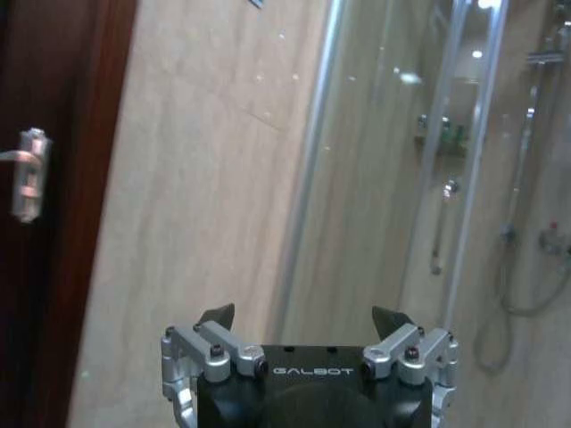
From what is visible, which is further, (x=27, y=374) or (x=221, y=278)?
(x=221, y=278)

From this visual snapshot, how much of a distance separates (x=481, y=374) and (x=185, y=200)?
1.27m

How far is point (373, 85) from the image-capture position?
0.78 metres

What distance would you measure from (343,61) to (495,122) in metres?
0.88

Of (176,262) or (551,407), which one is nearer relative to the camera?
(176,262)

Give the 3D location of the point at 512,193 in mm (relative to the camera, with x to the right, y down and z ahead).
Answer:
(929, -73, 1215)

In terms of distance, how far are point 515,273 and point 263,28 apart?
3.914 ft

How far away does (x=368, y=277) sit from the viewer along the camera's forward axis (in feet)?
2.30

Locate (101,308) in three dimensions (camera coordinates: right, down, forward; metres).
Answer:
(-0.398, 0.145, 0.607)

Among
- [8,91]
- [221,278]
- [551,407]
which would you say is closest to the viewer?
[8,91]

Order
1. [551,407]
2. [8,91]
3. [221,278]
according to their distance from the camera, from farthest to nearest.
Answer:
1. [551,407]
2. [221,278]
3. [8,91]

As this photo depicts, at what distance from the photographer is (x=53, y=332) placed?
54.9 centimetres

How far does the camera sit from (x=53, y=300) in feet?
1.79

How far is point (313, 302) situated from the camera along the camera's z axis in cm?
80.7

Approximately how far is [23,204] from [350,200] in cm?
71.3

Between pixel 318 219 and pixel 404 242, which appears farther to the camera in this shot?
pixel 318 219

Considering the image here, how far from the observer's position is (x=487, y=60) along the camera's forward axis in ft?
1.93

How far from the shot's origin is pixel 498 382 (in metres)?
1.16

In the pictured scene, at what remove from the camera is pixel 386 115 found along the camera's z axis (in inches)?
28.86

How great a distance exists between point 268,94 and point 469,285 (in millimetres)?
1095

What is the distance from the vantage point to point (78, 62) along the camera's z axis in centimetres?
59.1

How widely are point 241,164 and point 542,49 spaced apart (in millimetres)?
1293

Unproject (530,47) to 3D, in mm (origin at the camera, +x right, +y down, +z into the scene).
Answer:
(1023, -543, 1241)
